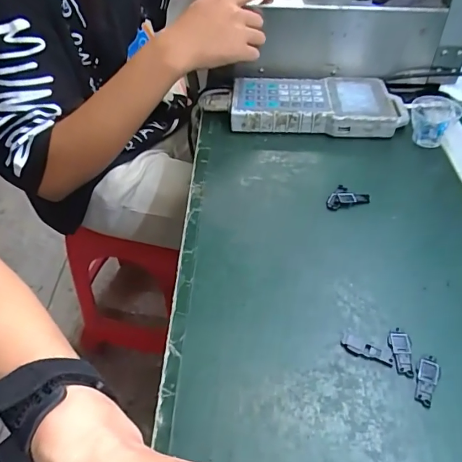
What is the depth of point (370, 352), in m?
0.34
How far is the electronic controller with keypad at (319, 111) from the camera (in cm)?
58.2
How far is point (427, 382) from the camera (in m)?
0.32
